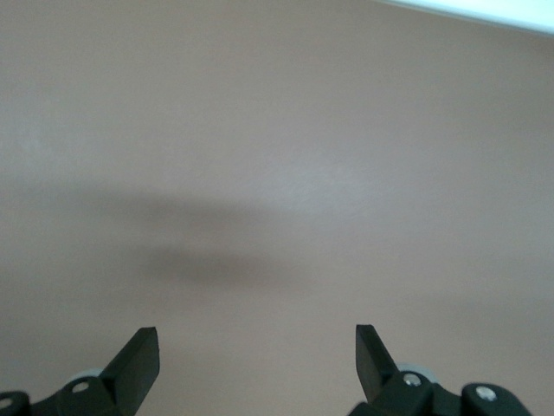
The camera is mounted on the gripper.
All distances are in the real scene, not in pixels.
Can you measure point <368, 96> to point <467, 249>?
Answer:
9.1 inches
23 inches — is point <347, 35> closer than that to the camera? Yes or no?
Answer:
yes
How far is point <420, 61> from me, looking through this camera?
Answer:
16.1 inches
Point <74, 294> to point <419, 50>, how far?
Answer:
20.6 inches
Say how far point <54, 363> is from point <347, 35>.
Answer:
21.5 inches
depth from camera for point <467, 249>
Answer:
16.7 inches
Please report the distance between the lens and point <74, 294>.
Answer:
16.3 inches
